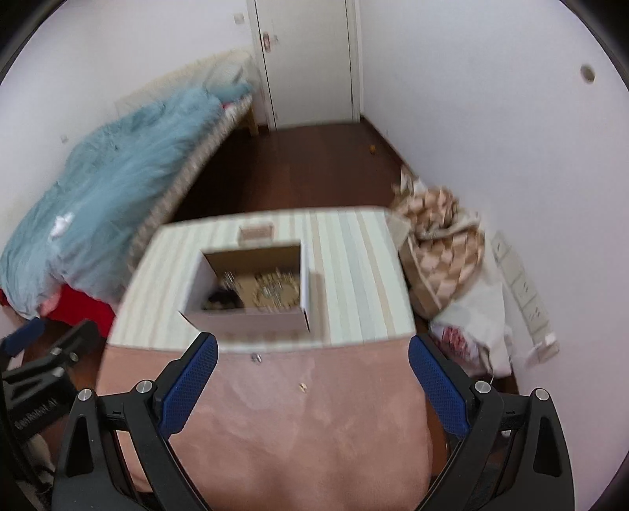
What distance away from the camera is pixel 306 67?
1651 millimetres

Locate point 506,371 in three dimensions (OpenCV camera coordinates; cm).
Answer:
(56.2, 30.1, 48.5)

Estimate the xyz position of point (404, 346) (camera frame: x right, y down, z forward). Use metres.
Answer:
(0.132, 0.113, 0.318)

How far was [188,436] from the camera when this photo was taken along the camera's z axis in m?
0.249

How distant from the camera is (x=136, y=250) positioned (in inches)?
21.27

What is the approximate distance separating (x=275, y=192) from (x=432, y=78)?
41.96 inches

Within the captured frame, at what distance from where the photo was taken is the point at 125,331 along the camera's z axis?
36.1 centimetres

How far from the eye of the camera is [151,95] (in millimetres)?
1500

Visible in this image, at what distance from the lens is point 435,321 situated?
67.8cm

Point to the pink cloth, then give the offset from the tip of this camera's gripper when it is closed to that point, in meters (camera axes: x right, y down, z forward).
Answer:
(298, 424), offset (-0.019, 0.164, 0.134)

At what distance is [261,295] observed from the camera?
0.391 metres

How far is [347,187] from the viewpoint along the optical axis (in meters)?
1.340

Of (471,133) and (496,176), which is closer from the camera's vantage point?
(496,176)

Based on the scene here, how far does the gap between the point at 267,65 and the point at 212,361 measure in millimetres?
2431

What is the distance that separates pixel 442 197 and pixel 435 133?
0.421m

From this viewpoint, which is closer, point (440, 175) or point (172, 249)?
point (172, 249)

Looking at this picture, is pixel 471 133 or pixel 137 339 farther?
pixel 471 133

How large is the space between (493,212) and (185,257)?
35.92 inches
